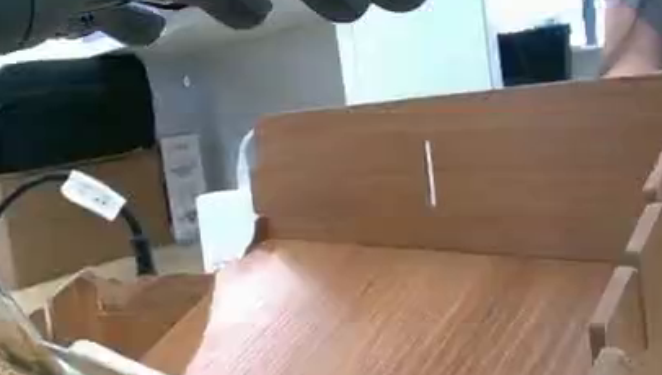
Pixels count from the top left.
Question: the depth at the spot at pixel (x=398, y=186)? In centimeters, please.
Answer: 30.1 cm

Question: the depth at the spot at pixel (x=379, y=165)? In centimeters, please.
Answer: 30.3 cm

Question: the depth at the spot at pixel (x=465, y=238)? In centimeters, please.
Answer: 28.9 cm

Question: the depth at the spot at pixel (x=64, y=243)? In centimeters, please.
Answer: 73.7 cm

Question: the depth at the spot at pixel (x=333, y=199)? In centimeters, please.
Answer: 32.4 cm

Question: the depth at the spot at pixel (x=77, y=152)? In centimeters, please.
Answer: 73.6 cm

